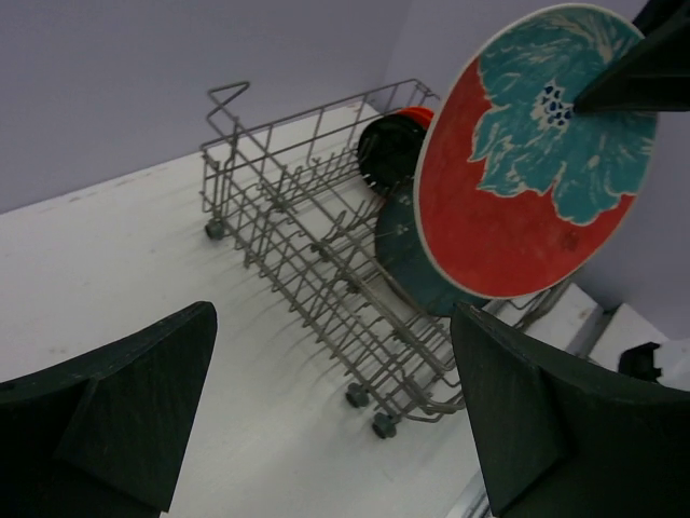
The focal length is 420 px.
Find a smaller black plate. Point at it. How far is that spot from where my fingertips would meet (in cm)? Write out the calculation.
Where the fingertips would meet: pixel (331, 311), depth ≈ 14.9 cm
Smaller black plate: pixel (389, 148), depth ≈ 74.0 cm
Ahead = object depth - fingertip depth = 74.0 - 14.9 = 59.1 cm
Right of the fingertips ≈ 7.9 cm
Down from the fingertips ≈ -22.1 cm
Distance = √(ahead² + right² + down²) = √(59.1² + 7.9² + (-22.1)²) = 63.6 cm
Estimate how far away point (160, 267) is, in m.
0.60
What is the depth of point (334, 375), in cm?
58.1
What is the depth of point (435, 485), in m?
0.54
